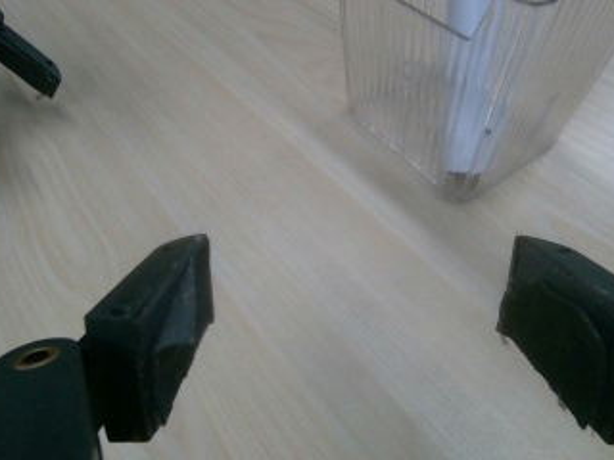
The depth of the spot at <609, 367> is 6.9 cm.
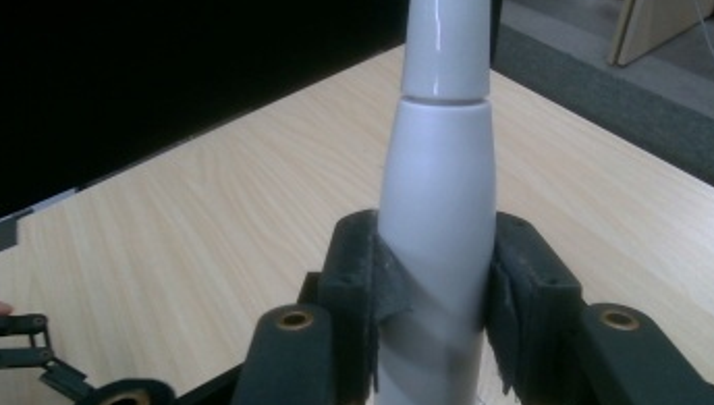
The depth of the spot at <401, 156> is 8.4 cm.
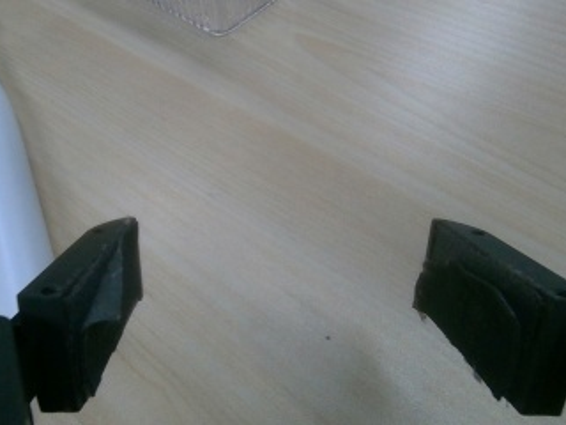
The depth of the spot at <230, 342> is 13.3 cm.
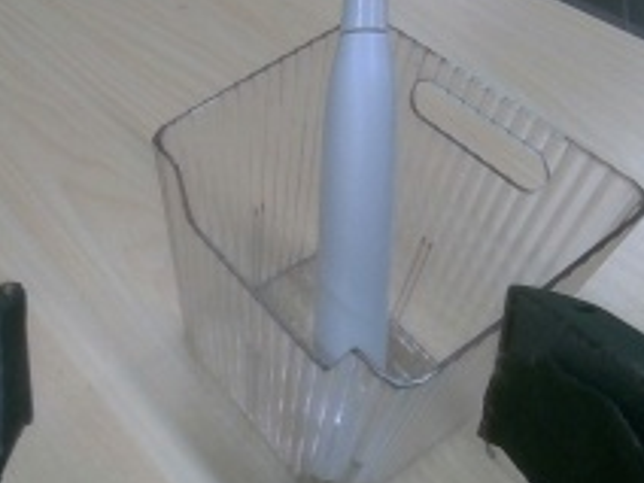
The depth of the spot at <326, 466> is 21.0 cm.
